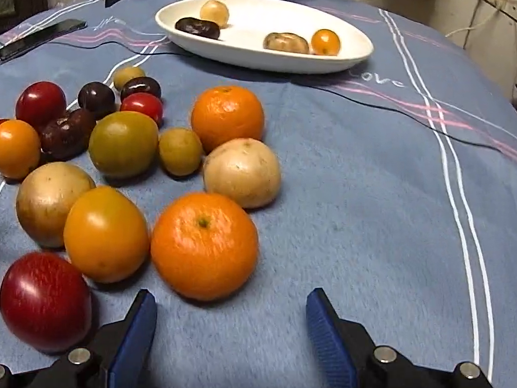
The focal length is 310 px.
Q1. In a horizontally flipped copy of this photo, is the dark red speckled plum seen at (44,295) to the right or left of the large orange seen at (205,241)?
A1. right

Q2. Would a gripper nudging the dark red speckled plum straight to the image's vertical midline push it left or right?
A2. right

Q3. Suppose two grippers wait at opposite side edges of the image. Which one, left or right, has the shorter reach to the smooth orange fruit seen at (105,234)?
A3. left

